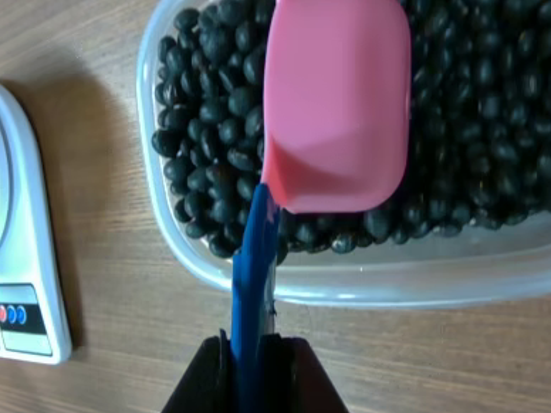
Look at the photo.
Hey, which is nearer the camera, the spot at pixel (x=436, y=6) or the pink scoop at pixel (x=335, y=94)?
pink scoop at pixel (x=335, y=94)
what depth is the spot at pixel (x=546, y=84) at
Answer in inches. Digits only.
5.7
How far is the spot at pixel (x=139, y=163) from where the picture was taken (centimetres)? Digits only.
28.0
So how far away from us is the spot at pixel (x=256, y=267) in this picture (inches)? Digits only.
3.4
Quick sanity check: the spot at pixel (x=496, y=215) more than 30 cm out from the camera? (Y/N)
N
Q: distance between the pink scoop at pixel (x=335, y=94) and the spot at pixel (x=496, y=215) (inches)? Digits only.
2.8
